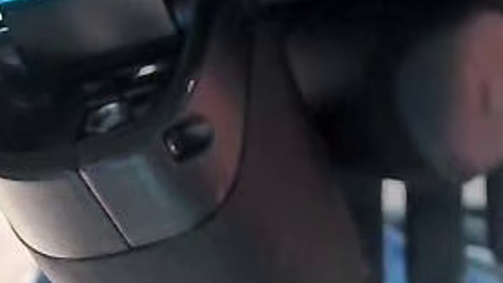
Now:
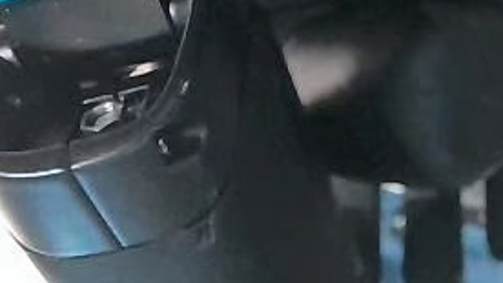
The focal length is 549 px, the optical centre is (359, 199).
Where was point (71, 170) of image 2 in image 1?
on the gripper
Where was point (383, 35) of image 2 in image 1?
moved
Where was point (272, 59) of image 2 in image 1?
on the gripper
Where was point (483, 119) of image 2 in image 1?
on the gripper
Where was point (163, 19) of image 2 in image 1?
on the gripper
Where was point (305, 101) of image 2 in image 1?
moved
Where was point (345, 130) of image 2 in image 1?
on the gripper
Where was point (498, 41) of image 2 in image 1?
on the gripper
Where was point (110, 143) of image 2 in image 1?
on the gripper
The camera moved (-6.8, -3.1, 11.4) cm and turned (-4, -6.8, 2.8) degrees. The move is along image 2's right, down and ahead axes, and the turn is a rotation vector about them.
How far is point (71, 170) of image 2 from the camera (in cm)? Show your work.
Match in image 1: it moves with the camera, so can't triangulate
Depth ~ 5.7 cm
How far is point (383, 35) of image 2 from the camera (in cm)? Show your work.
Match in image 1: it moved, so can't triangulate
Depth ~ 7.7 cm
